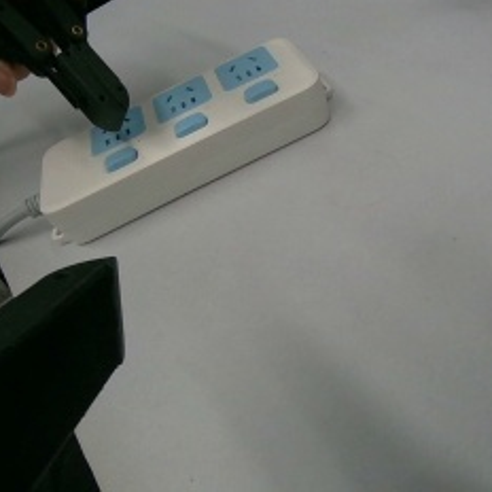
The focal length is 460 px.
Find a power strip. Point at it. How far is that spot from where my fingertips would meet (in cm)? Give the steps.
Where the fingertips would meet: pixel (330, 264), depth ≈ 11.2 cm
Power strip: pixel (242, 109), depth ≈ 24.6 cm
Forward = object depth − fingertip depth = 24.6 − 11.2 = 13.4 cm
Right of the fingertips ≈ -3.6 cm
Down from the fingertips ≈ -7.5 cm
Distance = √(forward² + right² + down²) = √(13.4² + (-3.6)² + (-7.5)²) = 15.8 cm
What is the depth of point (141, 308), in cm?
22.0
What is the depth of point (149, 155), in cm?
24.5
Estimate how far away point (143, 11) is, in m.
0.48
